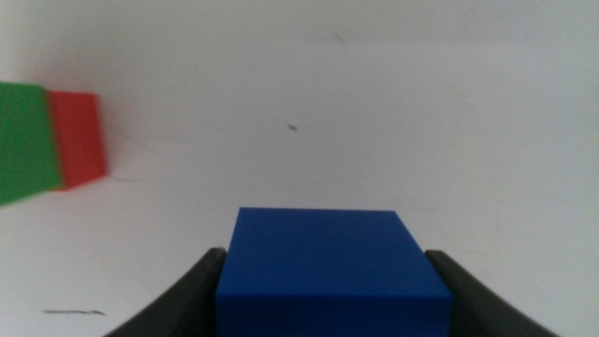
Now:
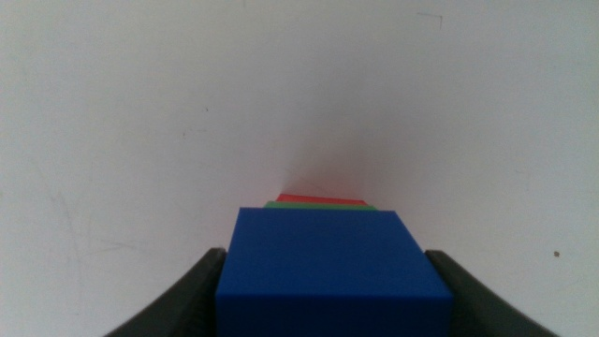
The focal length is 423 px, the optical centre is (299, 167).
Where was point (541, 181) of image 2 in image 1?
[281, 57]
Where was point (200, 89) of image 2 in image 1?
out of view
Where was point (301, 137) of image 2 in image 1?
[49, 34]
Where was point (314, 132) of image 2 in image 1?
[61, 28]
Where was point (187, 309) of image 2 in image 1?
on the gripper
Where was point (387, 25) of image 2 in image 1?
out of view
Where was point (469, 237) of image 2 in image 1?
[220, 115]
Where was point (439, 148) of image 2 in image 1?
[181, 34]
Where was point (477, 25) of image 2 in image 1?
out of view
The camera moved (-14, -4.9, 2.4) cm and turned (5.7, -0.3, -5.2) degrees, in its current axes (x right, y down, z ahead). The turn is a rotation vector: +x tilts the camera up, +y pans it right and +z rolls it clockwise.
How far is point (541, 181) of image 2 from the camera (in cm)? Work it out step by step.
Same point in image 1: (281, 57)
Lens distortion: small
With the camera's turn undone = (281, 57) rotated by (-5.7, 0.3, 5.2) degrees = (292, 100)
Parallax in x = 292 − 541 = -249 px
Pixels from centre = 292 − 299 = -7 px
Depth = (focal length × move right − pixels from centre × move ahead) ÷ parallax = (423 × (-14) − (-7) × 2.4) ÷ (-249) = (-5922 − (-16.8)) ÷ (-249) = -5905.2 ÷ (-249) = 23.7 cm
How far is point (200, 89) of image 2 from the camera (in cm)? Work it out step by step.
Same point in image 1: out of view, so can't triangulate
Estimated depth ≈ 23.2 cm
